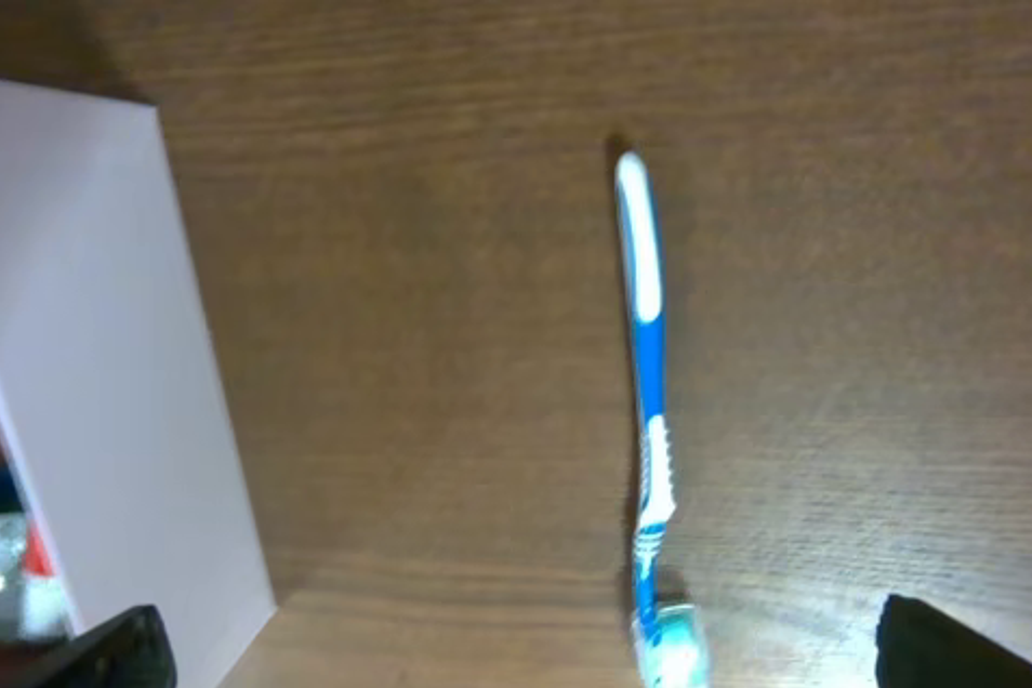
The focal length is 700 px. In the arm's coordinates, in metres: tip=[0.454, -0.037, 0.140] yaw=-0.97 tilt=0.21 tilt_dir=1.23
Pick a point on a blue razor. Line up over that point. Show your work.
Blue razor: pixel (667, 628)
Going straight down, the gripper lands at: (561, 377)
Gap right in the picture ≈ 0.040 m
Gap up in the picture ≈ -0.087 m
Picture right, in the arm's axes = (cos(yaw), sin(yaw)) = (cos(-0.97), sin(-0.97)) = (0.565, -0.825)
Picture up, in the arm's axes = (-sin(yaw), cos(yaw)) = (0.825, 0.565)
Move = gap right × picture right + gap up × picture up = 0.040 × (0.565, -0.825) + (-0.087) × (0.825, 0.565) = (-0.049, -0.082) m
New position = tip + move = (0.454, -0.037) + (-0.049, -0.082) = (0.405, -0.119) m
Length of the move = √((-0.049)² + (-0.082)²) = 0.096 m
Lined up before moving (within 0.02 m)? 0.096 ≥ 0.02, so no
